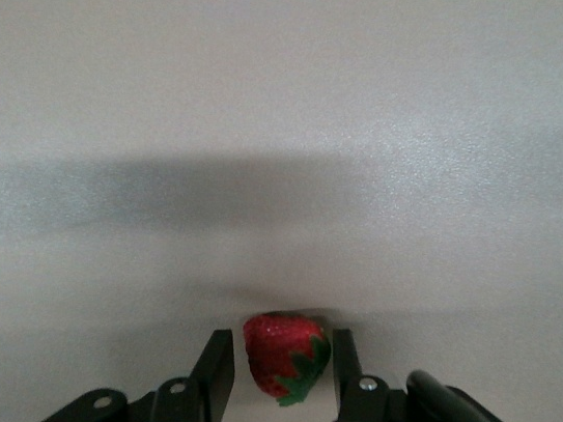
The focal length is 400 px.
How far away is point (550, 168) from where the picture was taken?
0.531 ft

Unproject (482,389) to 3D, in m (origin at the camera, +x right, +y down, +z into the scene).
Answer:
(0.087, 0.078, 0.170)

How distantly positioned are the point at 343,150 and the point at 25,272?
5.76 inches

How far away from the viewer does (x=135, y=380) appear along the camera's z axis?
7.03 inches

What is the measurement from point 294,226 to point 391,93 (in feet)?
0.224

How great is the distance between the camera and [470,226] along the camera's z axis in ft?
0.543

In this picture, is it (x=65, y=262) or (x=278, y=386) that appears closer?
(x=278, y=386)

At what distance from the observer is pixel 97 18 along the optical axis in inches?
6.63

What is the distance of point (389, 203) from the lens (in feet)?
0.548

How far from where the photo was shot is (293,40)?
0.539ft

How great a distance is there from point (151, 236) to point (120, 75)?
0.069 metres

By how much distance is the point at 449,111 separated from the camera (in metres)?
0.163

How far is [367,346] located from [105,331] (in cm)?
11.4

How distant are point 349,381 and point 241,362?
0.222ft

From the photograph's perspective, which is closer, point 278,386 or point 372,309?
point 278,386

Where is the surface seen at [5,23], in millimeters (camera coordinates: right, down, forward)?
(-115, -79, 171)

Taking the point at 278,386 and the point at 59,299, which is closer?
the point at 278,386

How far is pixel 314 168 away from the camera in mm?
168

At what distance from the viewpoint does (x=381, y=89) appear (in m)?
0.164

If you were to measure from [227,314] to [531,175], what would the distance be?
0.465ft

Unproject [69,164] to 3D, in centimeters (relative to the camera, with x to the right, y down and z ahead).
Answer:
(-8.9, -2.0, 17.4)
